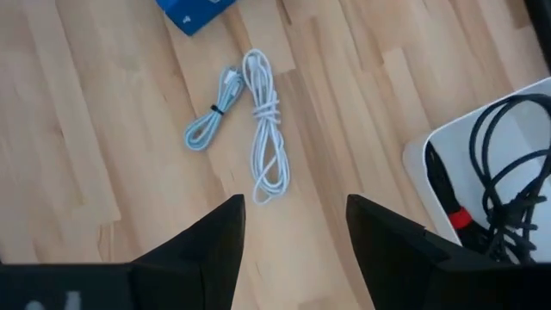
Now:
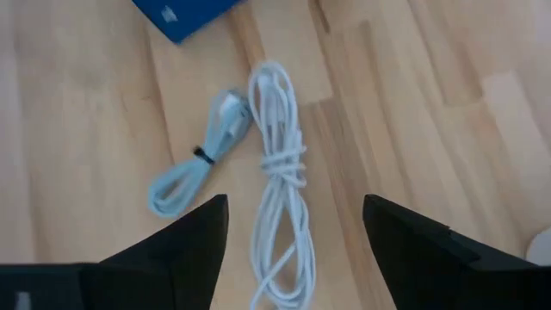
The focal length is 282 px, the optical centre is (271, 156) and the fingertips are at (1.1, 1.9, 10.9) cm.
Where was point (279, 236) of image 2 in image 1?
[267, 151]
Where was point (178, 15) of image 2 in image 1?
[191, 18]
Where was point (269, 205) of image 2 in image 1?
[260, 135]
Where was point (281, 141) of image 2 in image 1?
[264, 98]
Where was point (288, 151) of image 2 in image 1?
[269, 103]
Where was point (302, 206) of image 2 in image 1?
[279, 135]
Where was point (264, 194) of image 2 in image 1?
[256, 129]
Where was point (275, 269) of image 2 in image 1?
[266, 170]
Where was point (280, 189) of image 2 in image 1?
[265, 125]
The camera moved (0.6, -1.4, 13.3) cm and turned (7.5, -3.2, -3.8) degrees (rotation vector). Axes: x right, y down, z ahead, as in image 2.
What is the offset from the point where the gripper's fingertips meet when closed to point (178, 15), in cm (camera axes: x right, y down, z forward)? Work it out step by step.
Same point in image 1: (191, 18)
Lens distortion: small
Without the rotation = (191, 18) rotated by (-7.5, 3.2, 3.8) degrees = (219, 59)
Disparity in y = 59 - 15 = 44 px
Pixels from centre = 59 - 156 = -97 px
Depth = (focal length × move down - pixels from centre × move ahead) / disparity = (282 × (-1.4) - (-97) × 13.3) / 44 = (-394.8 - (-1290.1)) / 44 = 895.3 / 44 = 20.3 cm
Right of the camera = (x - centre x) × depth / focal length = (178 - 271) × 20.3 / 282 = -6.7 cm
Down from the camera = (y - centre y) × depth / focal length = (15 - 156) × 20.3 / 282 = -10.2 cm
Offset = (right, down, depth) - fingertips = (-6.7, -10.2, 20.3) - (1.1, 1.9, 10.9) = (-7.8, -12.1, 9.4) cm
Is that point where the fingertips would close? no
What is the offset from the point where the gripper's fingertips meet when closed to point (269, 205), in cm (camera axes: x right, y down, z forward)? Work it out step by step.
Same point in image 1: (260, 135)
Lens distortion: small
Without the rotation = (260, 135) rotated by (-7.5, 3.2, 3.8) degrees = (276, 172)
Disparity in y = 172 - 205 = -33 px
Pixels from centre = 172 - 156 = 16 px
Depth = (focal length × move down - pixels from centre × move ahead) / disparity = (282 × (-1.4) - 16 × 13.3) / (-33) = (-394.8 - 212.8) / (-33) = -607.6 / (-33) = 18.4 cm
Right of the camera = (x - centre x) × depth / focal length = (269 - 271) × 18.4 / 282 = -0.1 cm
Down from the camera = (y - centre y) × depth / focal length = (205 - 156) × 18.4 / 282 = 3.2 cm
Offset = (right, down, depth) - fingertips = (-0.1, 3.2, 18.4) - (1.1, 1.9, 10.9) = (-1.2, 1.3, 7.5) cm
Is that point where the fingertips would close? no
